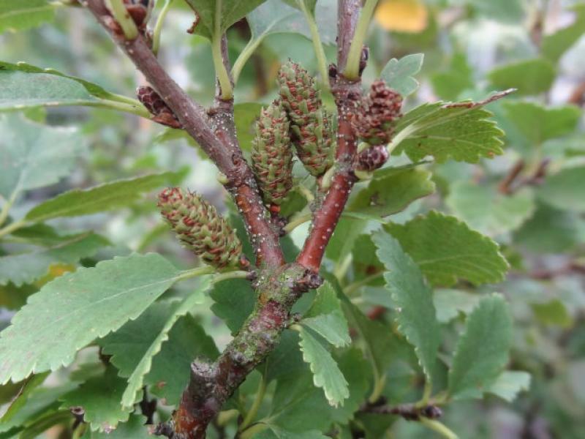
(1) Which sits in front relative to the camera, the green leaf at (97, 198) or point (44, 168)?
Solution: The green leaf at (97, 198).
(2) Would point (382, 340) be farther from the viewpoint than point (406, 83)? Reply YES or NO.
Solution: YES.
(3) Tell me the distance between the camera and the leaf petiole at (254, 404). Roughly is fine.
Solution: 137 millimetres.
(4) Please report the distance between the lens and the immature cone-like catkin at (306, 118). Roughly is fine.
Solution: 126 millimetres.
